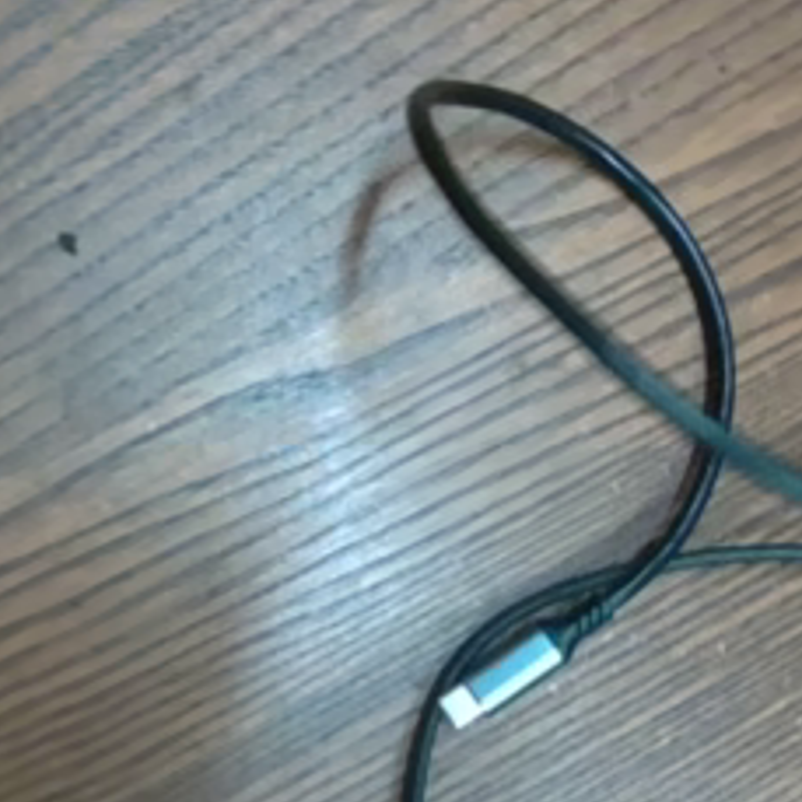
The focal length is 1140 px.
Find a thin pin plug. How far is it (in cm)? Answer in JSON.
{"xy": [534, 656], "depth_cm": 25.5}
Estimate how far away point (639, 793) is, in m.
0.260
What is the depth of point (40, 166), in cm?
24.4
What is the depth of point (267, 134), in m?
0.252
